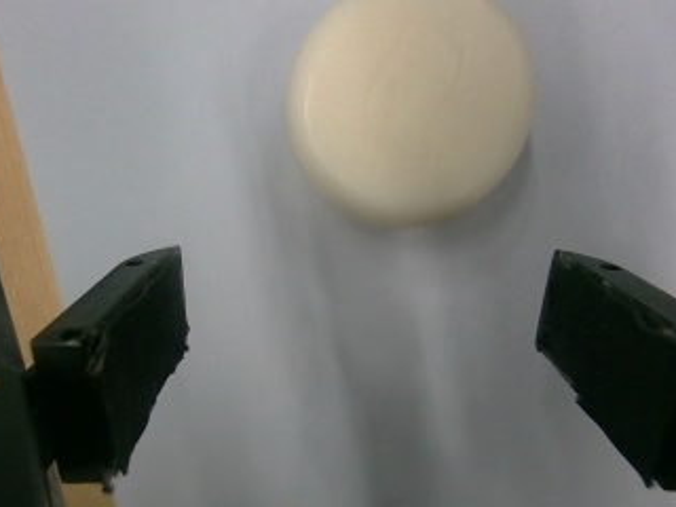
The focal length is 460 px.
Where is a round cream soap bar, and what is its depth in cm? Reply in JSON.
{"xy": [410, 104], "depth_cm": 11.5}
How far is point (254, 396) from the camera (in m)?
0.163
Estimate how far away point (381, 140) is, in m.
0.116
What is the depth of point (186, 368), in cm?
16.2
